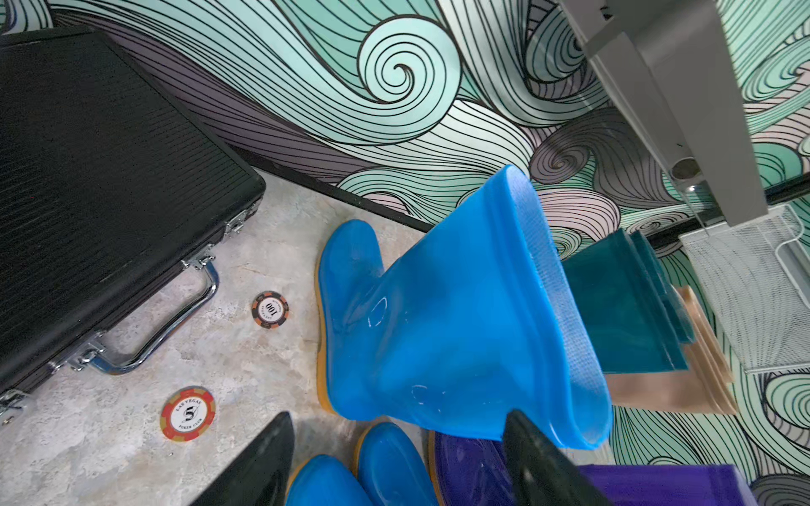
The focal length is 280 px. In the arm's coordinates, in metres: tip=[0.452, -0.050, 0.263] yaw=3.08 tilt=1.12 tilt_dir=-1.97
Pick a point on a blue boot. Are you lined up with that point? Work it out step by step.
Blue boot: pixel (454, 340)
Where the gripper would land, going straight down: (249, 435)
Error right in the picture ≈ 0.073 m
Error up in the picture ≈ 0.048 m
Picture right, in the arm's axes = (cos(yaw), sin(yaw)) = (cos(3.08), sin(3.08)) = (-0.998, 0.062)
Picture up, in the arm's axes = (-sin(yaw), cos(yaw)) = (-0.062, -0.998)
Move = error right · picture right + error up · picture up = 0.073 · (-0.998, 0.062) + 0.048 · (-0.062, -0.998) = (-0.076, -0.043) m
Target = tip + move = (0.452, -0.050) + (-0.076, -0.043) = (0.376, -0.093) m
Length of the move = √((-0.076)² + (-0.043)²) = 0.087 m
Lined up (within 0.02 m)? 0.087 ≥ 0.02, so no
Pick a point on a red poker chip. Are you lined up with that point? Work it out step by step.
Red poker chip: pixel (190, 410)
Where the gripper would land, going straight down: (249, 435)
Error right in the picture ≈ -0.054 m
Error up in the picture ≈ 0.018 m
Picture right, in the arm's axes = (cos(yaw), sin(yaw)) = (cos(3.08), sin(3.08)) = (-0.998, 0.062)
Picture up, in the arm's axes = (-sin(yaw), cos(yaw)) = (-0.062, -0.998)
Move = error right · picture right + error up · picture up = -0.054 · (-0.998, 0.062) + 0.018 · (-0.062, -0.998) = (0.053, -0.021) m
Target = tip + move = (0.452, -0.050) + (0.053, -0.021) = (0.505, -0.071) m
Length of the move = √(0.053² + (-0.021)²) = 0.057 m
Lined up (within 0.02 m)? 0.057 ≥ 0.02, so no
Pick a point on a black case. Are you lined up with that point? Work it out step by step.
Black case: pixel (125, 188)
Where the gripper would land, going straight down: (249, 435)
Error right in the picture ≈ -0.151 m
Error up in the picture ≈ 0.165 m
Picture right, in the arm's axes = (cos(yaw), sin(yaw)) = (cos(3.08), sin(3.08)) = (-0.998, 0.062)
Picture up, in the arm's axes = (-sin(yaw), cos(yaw)) = (-0.062, -0.998)
Move = error right · picture right + error up · picture up = -0.151 · (-0.998, 0.062) + 0.165 · (-0.062, -0.998) = (0.140, -0.174) m
Target = tip + move = (0.452, -0.050) + (0.140, -0.174) = (0.592, -0.224) m
Length of the move = √(0.140² + (-0.174)²) = 0.223 m
Lined up (within 0.02 m)? 0.223 ≥ 0.02, so no
